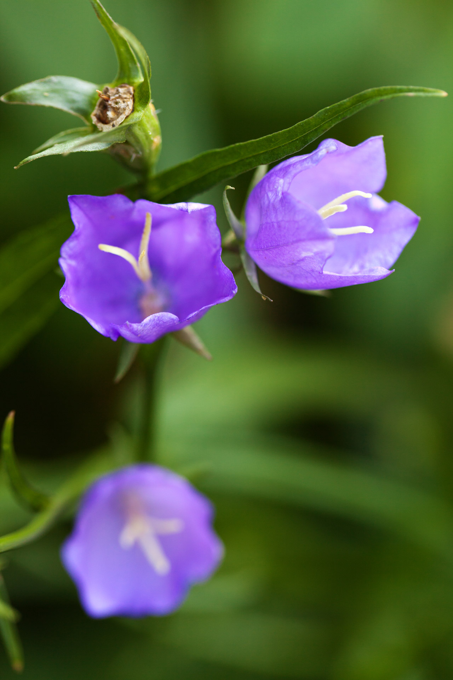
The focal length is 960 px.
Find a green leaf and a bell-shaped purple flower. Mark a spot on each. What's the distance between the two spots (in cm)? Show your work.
Green leaf: at (264, 147), depth ≈ 16.7 cm
Bell-shaped purple flower: at (142, 265), depth ≈ 18.2 cm
Gap across the image ≈ 3.0 cm
Depth gap = 18.2 − 16.7 = 1.5 cm
Straight-line distance = √(gap across the image² + depth gap²) = √(3.0² + 1.5²) = 3.4 cm
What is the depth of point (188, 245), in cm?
19.1
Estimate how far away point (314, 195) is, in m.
0.19
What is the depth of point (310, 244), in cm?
16.4
